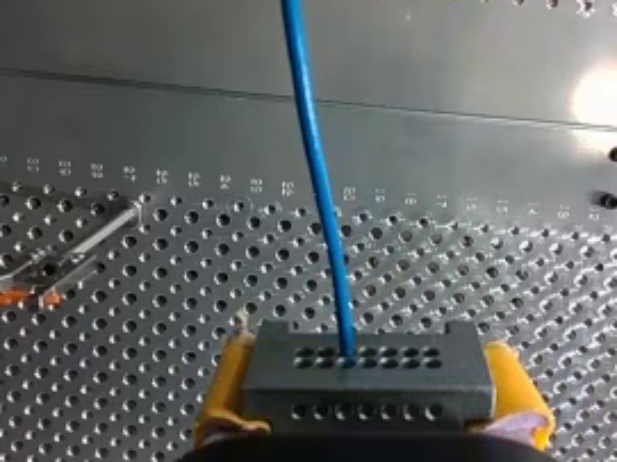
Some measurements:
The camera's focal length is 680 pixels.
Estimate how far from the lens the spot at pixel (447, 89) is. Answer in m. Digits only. 0.421
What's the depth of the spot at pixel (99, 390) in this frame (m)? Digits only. 0.488
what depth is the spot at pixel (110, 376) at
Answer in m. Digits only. 0.484
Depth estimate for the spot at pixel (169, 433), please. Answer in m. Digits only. 0.494
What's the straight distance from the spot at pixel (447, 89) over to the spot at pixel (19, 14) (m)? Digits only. 0.258
